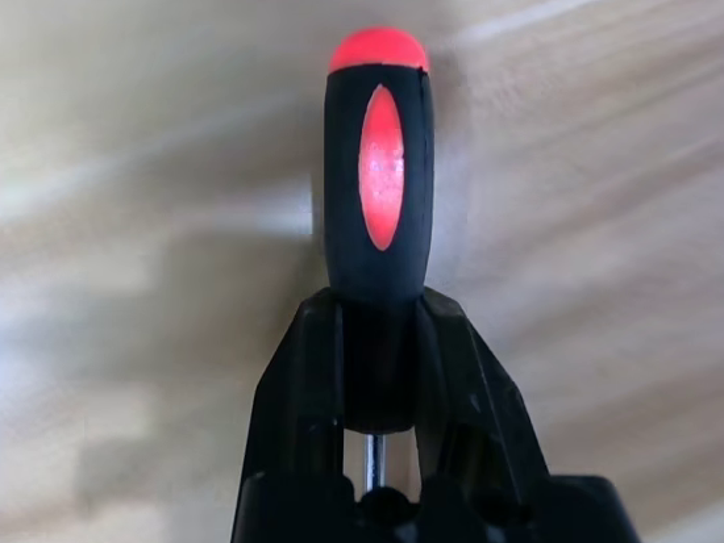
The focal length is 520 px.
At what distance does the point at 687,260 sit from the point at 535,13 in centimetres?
7.3

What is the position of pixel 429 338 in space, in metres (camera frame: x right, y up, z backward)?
(0.013, -0.013, -0.098)

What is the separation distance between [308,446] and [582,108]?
4.25 inches

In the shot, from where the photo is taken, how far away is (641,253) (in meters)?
0.134

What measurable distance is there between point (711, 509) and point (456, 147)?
11.3cm

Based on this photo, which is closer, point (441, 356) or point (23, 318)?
point (441, 356)

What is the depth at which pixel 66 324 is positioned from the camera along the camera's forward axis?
0.382 ft

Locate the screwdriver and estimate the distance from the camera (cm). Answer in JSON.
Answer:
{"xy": [375, 211], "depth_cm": 10.3}

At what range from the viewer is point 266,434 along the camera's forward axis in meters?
0.080

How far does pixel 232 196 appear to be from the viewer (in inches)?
4.78

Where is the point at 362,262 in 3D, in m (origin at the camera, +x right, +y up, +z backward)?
(0.000, 0.002, -0.104)

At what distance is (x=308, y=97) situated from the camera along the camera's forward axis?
124mm

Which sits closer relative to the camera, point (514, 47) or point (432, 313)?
point (432, 313)

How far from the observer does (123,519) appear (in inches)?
4.62

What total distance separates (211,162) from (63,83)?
0.038 m

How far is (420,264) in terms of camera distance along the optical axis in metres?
0.108

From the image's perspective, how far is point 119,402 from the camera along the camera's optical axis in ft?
0.386

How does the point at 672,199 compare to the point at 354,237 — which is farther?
the point at 672,199
